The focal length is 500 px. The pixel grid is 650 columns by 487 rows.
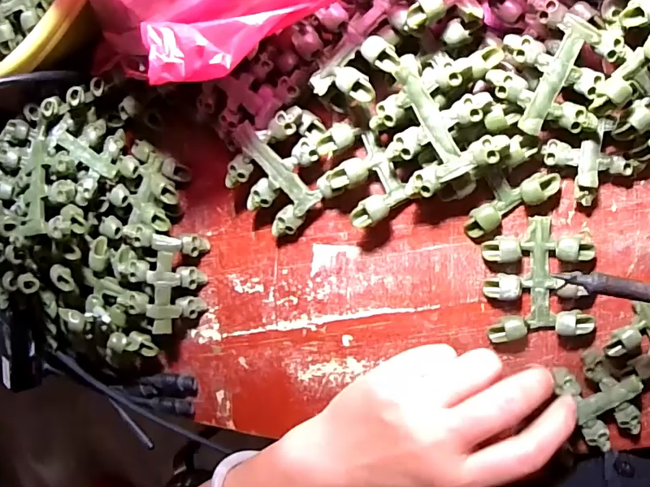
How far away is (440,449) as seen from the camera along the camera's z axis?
212 mm

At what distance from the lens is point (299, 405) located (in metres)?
0.30

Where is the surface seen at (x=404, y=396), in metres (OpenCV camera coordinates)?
(0.034, 0.073, 0.231)

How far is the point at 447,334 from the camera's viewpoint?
0.26 meters

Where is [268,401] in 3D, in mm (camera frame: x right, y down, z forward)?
(-41, 99, 308)

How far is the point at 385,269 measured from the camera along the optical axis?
10.78 inches

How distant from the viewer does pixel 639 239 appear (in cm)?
22.1

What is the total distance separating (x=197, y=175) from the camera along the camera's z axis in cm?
31.2

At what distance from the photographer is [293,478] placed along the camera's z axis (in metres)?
0.26

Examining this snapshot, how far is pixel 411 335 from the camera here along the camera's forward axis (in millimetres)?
270

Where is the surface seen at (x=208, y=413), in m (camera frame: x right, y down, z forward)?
(-0.088, 0.116, 0.328)

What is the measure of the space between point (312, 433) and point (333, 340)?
0.185ft

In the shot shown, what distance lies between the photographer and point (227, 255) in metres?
0.31
